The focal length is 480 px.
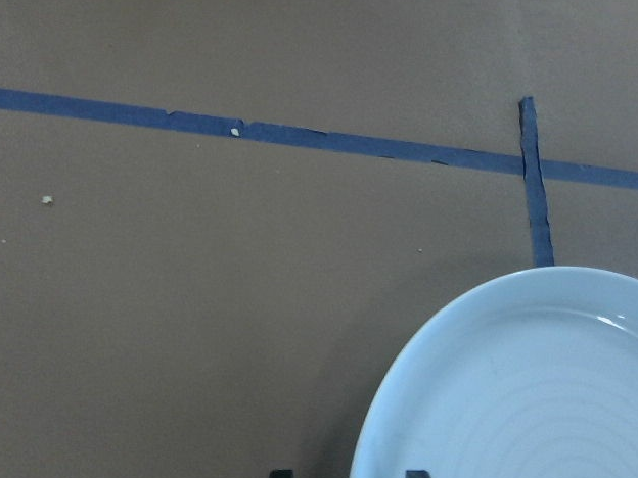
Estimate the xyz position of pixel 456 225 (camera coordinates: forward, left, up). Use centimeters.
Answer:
(20.8, -6.0, 0.6)

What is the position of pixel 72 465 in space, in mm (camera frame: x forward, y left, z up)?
(155, 81, -75)

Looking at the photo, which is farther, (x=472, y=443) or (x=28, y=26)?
(x=28, y=26)

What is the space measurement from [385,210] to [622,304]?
0.10 meters

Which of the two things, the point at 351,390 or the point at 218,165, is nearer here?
the point at 351,390

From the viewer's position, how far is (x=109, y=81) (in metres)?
0.20

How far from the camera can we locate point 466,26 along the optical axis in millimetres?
249

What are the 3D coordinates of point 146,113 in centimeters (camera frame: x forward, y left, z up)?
(20.2, 7.3, 5.3)

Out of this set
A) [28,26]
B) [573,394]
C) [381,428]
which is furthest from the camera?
[28,26]

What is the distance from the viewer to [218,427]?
6.53 inches

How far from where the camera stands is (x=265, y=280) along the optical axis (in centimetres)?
18.6

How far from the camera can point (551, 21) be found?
0.26 m

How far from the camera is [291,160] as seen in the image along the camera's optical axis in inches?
8.10

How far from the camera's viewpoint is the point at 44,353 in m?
0.17

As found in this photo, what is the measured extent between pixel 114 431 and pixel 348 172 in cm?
13.4

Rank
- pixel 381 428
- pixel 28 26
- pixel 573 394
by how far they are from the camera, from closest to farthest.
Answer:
pixel 381 428 < pixel 573 394 < pixel 28 26

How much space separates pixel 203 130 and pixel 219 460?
130 millimetres

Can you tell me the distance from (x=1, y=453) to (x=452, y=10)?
276mm

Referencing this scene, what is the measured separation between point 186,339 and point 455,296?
0.11m

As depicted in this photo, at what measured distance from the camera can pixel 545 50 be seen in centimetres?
25.2

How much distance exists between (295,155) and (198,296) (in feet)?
0.24

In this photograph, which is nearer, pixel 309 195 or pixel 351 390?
pixel 351 390

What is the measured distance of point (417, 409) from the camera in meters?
0.17
